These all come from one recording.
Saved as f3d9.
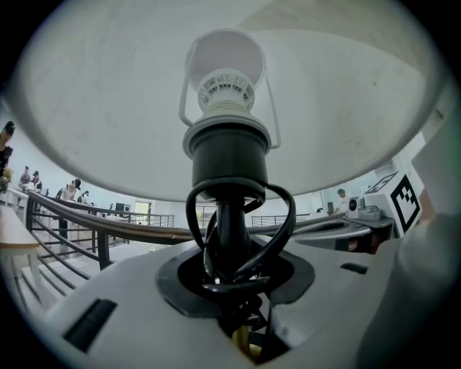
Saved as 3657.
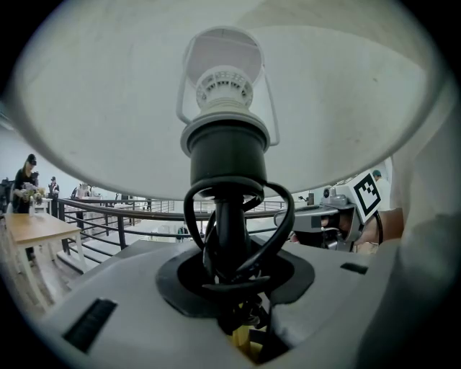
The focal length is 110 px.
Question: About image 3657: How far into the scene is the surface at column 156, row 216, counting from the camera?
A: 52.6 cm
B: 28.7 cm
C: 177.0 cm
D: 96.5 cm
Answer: D

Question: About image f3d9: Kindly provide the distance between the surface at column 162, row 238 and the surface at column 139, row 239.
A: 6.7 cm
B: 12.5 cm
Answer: B

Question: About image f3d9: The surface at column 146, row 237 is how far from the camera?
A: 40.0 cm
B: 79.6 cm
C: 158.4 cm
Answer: A

